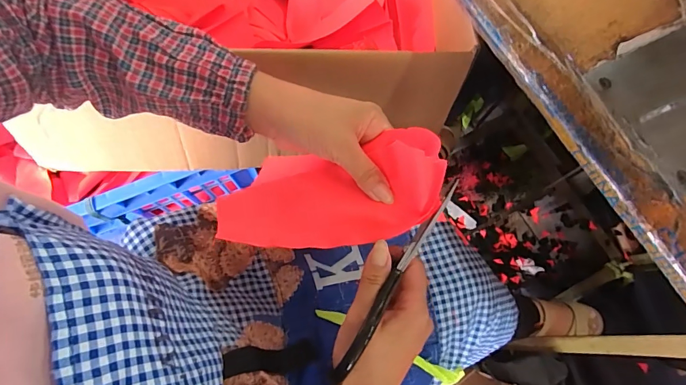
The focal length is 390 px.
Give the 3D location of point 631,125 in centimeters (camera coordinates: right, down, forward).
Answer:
(24.0, -5.6, 32.3)

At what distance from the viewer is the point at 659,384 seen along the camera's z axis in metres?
0.937

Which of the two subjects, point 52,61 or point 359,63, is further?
point 359,63

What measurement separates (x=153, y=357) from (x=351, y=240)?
0.549ft

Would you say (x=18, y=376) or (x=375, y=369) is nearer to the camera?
(x=18, y=376)

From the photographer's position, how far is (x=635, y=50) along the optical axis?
347 millimetres

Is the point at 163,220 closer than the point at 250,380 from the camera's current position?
No

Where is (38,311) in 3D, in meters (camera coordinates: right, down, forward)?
(-0.149, 0.058, 0.190)

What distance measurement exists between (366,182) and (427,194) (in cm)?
5.0

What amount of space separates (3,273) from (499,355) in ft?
3.238

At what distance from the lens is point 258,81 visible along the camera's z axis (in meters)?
0.307

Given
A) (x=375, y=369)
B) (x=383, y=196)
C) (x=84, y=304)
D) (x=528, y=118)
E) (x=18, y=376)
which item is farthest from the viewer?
(x=528, y=118)

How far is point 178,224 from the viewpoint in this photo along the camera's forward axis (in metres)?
0.409

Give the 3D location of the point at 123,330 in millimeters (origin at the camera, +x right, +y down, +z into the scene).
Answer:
(-122, 77, 216)

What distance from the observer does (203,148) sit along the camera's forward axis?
0.489 metres

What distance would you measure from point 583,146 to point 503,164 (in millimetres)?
806

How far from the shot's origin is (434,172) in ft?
0.997

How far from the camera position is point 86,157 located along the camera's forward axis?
476mm

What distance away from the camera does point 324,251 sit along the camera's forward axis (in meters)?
0.443

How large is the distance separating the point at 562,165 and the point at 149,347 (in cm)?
103.1

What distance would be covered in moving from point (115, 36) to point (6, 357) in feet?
0.736

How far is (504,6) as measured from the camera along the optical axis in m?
0.366

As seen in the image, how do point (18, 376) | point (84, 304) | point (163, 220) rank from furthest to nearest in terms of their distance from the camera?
point (163, 220)
point (84, 304)
point (18, 376)
